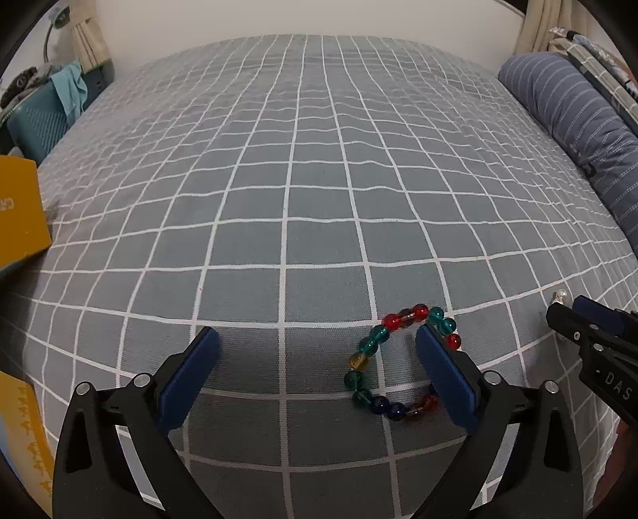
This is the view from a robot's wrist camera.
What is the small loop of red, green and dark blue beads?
It looks like a beaded bracelet.
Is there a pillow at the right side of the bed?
Yes, there is.
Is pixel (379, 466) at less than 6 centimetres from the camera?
No.
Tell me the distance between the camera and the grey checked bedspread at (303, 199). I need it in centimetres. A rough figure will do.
Approximately 18 centimetres.
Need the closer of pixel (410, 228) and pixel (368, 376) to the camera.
Pixel (368, 376).
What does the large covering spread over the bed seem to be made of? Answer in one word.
Fabric
